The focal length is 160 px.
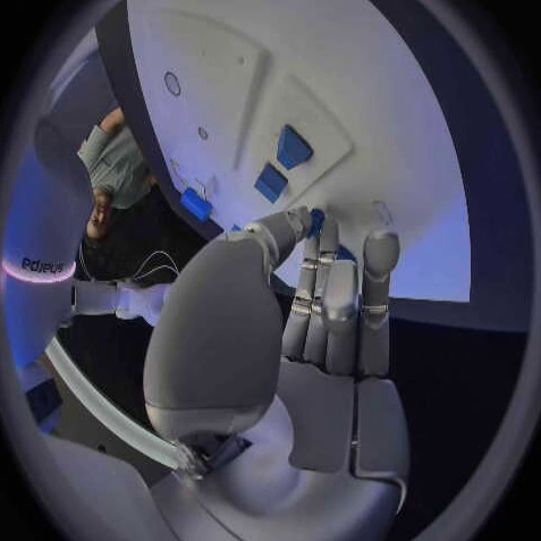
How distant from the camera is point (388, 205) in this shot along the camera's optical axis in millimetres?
89

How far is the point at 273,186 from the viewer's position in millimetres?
116

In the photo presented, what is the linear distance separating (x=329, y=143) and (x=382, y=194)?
48mm

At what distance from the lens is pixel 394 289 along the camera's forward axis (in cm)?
15.0

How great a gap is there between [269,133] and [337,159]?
51mm

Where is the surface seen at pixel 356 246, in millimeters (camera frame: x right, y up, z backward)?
(89, 20, -143)

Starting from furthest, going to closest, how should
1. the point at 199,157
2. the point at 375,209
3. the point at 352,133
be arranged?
the point at 199,157 → the point at 375,209 → the point at 352,133

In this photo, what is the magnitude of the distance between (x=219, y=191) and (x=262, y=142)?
134 mm

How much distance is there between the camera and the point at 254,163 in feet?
0.432

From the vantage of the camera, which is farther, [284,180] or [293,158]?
[284,180]

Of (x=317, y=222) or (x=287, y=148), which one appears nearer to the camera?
(x=287, y=148)

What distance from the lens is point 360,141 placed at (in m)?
0.069

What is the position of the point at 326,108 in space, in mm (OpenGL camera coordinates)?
(31, 74, -65)

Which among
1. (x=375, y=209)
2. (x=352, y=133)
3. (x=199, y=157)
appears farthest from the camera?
(x=199, y=157)

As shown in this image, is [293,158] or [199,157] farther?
[199,157]

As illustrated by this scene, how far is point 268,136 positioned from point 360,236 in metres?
0.107

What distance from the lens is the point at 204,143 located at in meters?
0.135

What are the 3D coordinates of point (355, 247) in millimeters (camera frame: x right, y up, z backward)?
(88, 19, -145)

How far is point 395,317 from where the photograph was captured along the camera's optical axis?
20.9 centimetres

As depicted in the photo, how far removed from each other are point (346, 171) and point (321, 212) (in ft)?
0.115

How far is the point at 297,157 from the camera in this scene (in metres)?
0.084

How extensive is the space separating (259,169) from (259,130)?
0.112ft

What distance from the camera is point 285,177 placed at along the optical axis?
0.390ft
